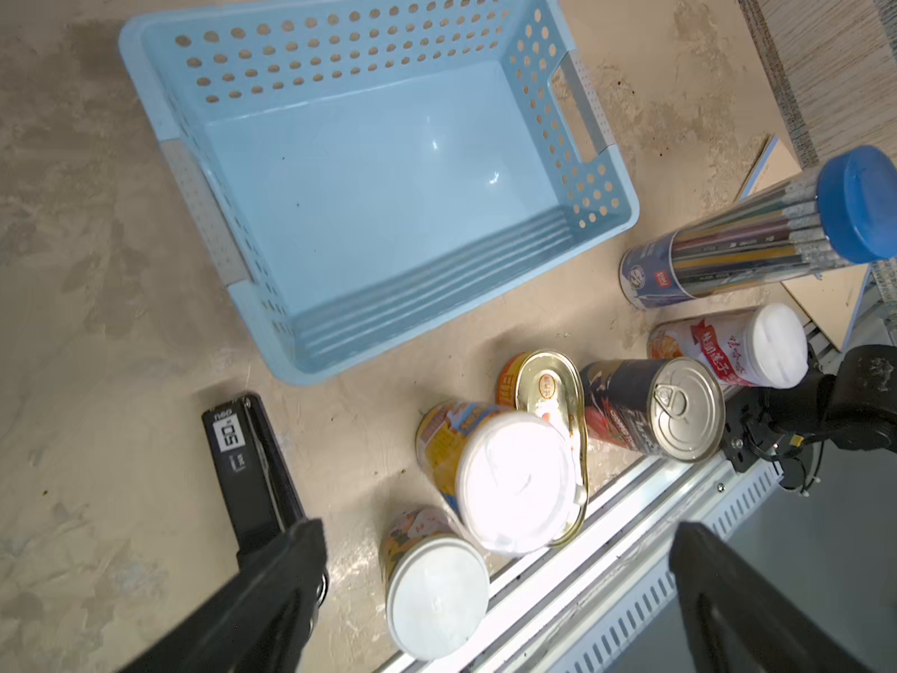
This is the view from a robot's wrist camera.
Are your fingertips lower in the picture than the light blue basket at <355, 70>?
Yes.
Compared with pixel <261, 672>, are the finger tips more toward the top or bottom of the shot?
Top.
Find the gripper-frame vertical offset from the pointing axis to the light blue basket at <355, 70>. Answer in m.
0.123 m up.
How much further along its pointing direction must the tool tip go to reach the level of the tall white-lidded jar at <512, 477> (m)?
0.077 m.
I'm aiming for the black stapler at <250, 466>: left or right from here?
Left.
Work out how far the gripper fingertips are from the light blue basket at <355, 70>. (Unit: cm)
33.8 cm.
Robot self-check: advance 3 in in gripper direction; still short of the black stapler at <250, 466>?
Yes.
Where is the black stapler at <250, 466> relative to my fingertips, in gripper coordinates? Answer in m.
0.158 m left, 0.090 m down, 0.110 m forward.
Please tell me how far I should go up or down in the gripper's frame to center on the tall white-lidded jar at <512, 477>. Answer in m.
0.063 m down.
